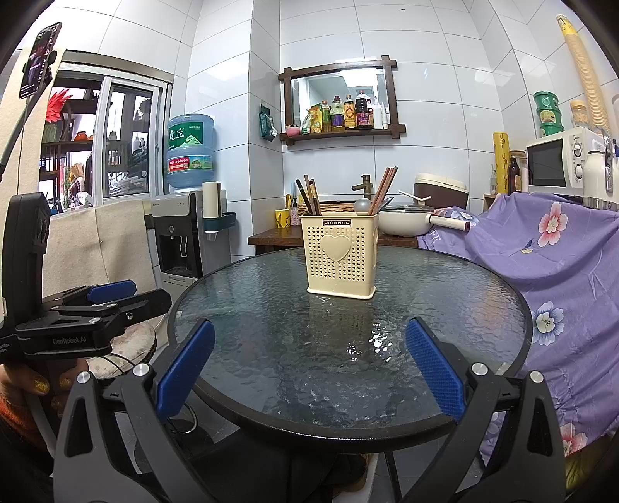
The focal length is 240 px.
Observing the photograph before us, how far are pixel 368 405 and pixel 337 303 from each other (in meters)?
0.242

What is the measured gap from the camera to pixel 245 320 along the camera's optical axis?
38.1 centimetres

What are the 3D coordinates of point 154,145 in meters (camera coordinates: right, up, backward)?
(-0.892, 0.601, -1.058)

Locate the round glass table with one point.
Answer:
(348, 348)

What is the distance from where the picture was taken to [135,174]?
102.9 centimetres

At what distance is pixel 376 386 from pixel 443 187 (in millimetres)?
1084

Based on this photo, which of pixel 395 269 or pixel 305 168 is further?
pixel 305 168

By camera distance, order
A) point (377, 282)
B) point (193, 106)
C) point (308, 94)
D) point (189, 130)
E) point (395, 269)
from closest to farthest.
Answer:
point (377, 282) → point (395, 269) → point (189, 130) → point (193, 106) → point (308, 94)

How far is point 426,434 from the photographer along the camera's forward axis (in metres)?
0.144

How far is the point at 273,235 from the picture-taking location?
1.185 meters

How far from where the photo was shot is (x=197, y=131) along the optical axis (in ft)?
3.221

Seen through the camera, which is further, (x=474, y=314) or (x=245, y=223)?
(x=245, y=223)

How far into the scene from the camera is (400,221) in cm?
93.5

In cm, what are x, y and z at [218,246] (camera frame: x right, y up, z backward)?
(-47.4, 1.8, -118.5)

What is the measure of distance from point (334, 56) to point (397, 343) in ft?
5.535

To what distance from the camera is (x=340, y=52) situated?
46.35 inches

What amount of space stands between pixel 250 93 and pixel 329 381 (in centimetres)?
133.6

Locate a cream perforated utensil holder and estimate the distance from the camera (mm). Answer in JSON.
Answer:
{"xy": [341, 256], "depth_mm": 433}

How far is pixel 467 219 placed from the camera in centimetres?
79.7
